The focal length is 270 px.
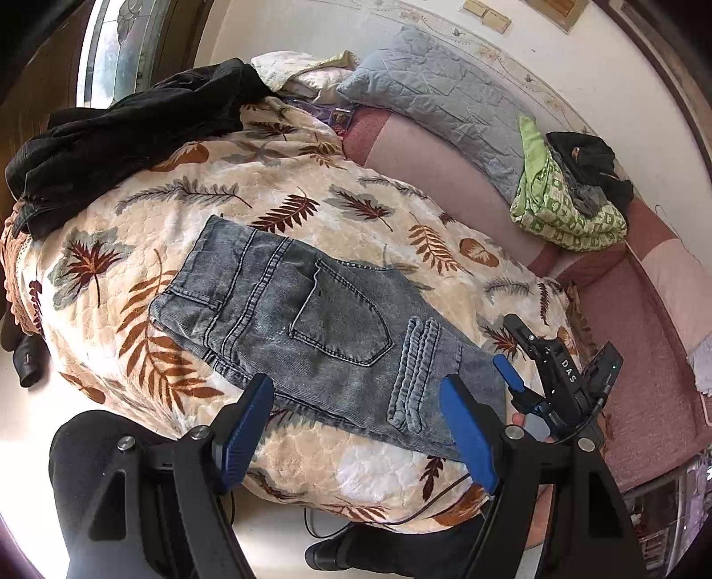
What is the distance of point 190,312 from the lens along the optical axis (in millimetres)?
221

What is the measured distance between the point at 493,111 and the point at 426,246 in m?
0.52

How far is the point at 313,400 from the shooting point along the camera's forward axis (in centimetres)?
22.9

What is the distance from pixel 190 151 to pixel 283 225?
0.25 m

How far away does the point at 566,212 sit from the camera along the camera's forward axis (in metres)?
0.56

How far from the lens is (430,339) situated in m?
0.36

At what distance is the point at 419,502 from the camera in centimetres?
25.6

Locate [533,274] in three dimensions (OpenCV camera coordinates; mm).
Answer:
(590, -106, 763)

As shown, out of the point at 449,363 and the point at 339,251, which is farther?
the point at 339,251

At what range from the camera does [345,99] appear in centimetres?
61.7

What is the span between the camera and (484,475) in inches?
2.68

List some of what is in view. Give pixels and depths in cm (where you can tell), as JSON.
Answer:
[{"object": "leaf-print blanket", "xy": [147, 250], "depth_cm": 26.9}, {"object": "shoe", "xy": [329, 555]}, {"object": "pink sheet", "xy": [423, 161], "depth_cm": 67.8}]

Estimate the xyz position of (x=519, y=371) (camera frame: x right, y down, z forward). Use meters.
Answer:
(0.311, 0.122, 0.439)

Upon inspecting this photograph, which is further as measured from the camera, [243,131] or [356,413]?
[243,131]

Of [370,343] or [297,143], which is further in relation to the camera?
[297,143]

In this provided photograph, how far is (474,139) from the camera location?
592mm

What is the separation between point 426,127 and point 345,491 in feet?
2.73

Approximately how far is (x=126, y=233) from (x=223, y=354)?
0.24 meters
